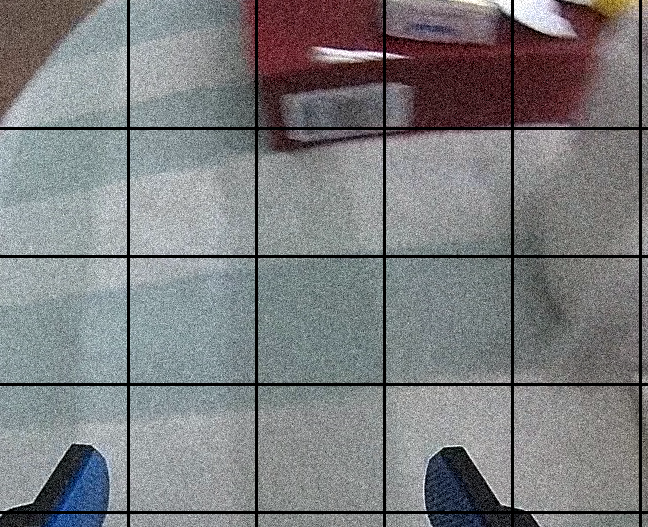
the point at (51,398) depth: 175 millimetres
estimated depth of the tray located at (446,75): 199 millimetres
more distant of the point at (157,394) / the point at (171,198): the point at (171,198)
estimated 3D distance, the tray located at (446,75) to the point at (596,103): 75 millimetres
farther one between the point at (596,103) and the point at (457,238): the point at (457,238)
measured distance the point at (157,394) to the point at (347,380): 64 millimetres
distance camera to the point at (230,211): 211 millimetres
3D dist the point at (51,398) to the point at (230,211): 99 millimetres
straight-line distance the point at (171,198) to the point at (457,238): 114 millimetres
